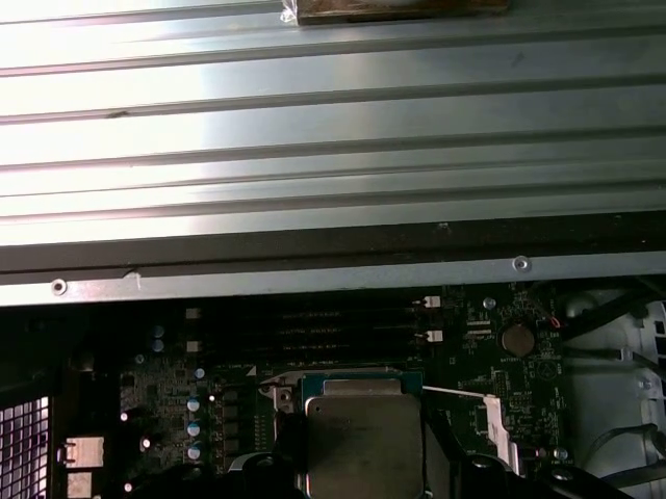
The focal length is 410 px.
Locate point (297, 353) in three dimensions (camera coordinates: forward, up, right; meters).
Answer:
(0.264, -0.063, -0.022)

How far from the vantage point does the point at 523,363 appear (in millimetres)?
260

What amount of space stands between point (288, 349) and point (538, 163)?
21.3cm

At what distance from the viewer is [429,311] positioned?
0.254 metres

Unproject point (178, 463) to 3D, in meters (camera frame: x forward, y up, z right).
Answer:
(0.259, -0.132, -0.097)

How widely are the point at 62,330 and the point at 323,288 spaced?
0.162 metres

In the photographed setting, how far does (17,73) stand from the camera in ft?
1.053

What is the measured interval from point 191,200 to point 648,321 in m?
0.321

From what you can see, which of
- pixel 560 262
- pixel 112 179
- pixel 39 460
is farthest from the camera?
pixel 112 179

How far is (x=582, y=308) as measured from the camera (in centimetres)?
27.5

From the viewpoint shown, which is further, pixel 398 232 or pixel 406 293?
pixel 406 293

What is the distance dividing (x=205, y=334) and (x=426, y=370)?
14.2 centimetres

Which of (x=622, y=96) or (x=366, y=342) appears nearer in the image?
(x=366, y=342)

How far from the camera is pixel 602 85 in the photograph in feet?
0.950

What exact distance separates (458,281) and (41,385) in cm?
23.1

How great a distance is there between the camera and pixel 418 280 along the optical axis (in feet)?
0.395

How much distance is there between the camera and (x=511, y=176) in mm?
286

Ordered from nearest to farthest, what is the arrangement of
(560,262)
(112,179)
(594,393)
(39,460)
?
(560,262) → (39,460) → (594,393) → (112,179)

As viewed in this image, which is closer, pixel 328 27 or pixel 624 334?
pixel 624 334

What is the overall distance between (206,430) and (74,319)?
0.348 ft

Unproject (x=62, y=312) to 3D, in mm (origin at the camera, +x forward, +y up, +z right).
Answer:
(204, -28, -134)

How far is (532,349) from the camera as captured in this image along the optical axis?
0.258 m

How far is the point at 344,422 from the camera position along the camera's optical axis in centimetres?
14.7
